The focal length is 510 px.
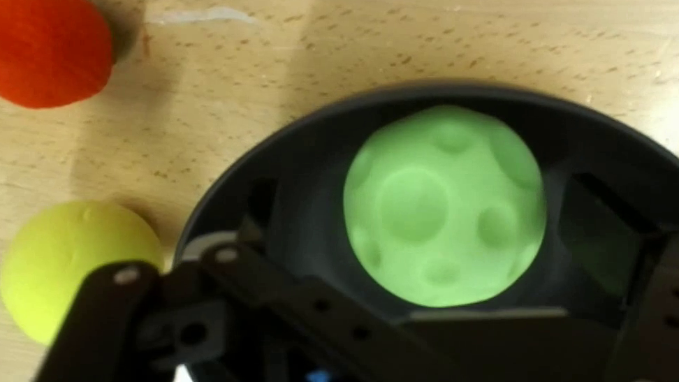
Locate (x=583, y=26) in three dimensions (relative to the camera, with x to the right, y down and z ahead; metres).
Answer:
(0.081, -0.055, 0.168)

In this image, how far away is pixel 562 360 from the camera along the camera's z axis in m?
0.082

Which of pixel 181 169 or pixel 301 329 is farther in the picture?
pixel 181 169

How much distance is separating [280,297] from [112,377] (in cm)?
2.8

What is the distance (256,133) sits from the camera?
0.206m

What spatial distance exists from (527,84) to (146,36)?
5.58 inches

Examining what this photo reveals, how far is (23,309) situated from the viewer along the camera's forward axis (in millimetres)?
191

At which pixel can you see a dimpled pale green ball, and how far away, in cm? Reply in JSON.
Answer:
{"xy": [445, 208], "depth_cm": 14.3}

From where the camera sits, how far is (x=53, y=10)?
0.155m

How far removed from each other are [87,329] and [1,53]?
0.105 m

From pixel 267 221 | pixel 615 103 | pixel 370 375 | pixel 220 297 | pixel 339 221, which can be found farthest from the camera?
pixel 339 221

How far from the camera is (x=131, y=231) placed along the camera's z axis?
207 mm

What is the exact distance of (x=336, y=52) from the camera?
0.185 meters

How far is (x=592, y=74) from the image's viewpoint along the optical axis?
0.572 ft

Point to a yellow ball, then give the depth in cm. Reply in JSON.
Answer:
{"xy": [69, 249], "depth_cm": 19.0}

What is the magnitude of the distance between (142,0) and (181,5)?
1.5cm

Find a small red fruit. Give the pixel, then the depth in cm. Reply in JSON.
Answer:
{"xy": [33, 42], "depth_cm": 15.3}

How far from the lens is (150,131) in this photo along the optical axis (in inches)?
8.39

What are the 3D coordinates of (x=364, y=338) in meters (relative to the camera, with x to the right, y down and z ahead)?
(0.004, 0.023, 0.081)

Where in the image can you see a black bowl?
(313, 165)

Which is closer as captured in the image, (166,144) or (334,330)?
(334,330)
